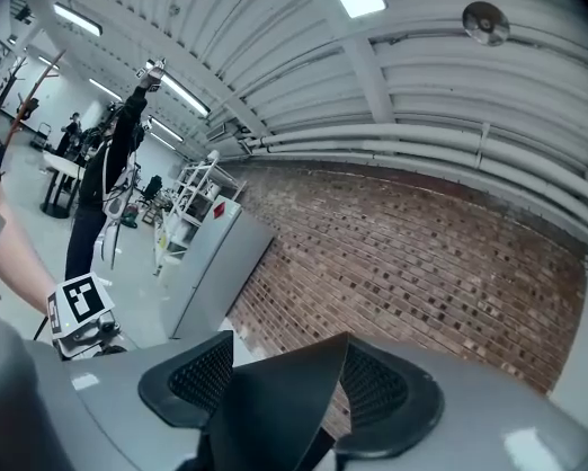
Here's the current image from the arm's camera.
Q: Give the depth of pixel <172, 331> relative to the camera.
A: It's 4.2 ft away.
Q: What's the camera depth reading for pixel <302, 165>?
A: Somewhere near 7.2 ft.
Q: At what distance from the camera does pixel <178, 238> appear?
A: About 7.8 ft.
